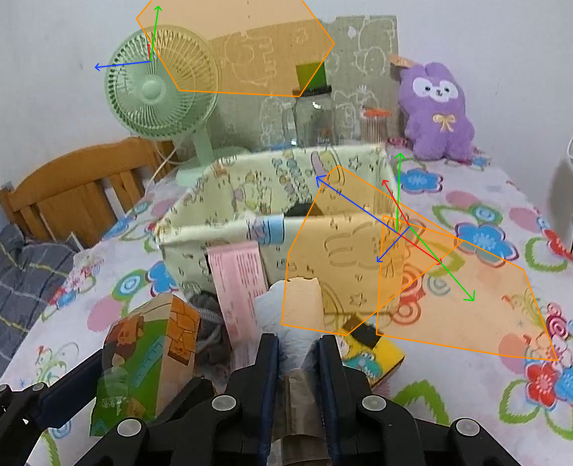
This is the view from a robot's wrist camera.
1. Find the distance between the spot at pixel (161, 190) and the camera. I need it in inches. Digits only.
24.0
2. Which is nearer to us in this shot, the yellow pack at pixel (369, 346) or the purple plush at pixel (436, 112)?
yellow pack
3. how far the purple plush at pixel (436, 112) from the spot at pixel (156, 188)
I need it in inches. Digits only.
23.0
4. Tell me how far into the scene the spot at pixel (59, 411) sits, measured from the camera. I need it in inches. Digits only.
3.6
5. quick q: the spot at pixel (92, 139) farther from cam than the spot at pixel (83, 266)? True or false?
true
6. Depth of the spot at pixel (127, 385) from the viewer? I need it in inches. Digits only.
4.2
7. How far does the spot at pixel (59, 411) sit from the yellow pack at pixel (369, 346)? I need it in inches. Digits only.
7.6
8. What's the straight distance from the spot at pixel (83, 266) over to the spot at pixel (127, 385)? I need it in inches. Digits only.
15.9
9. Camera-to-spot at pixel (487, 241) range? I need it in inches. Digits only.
11.8
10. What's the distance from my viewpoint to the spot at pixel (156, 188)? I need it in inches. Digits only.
24.7
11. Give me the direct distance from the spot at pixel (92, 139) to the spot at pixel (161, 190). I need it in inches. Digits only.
15.5
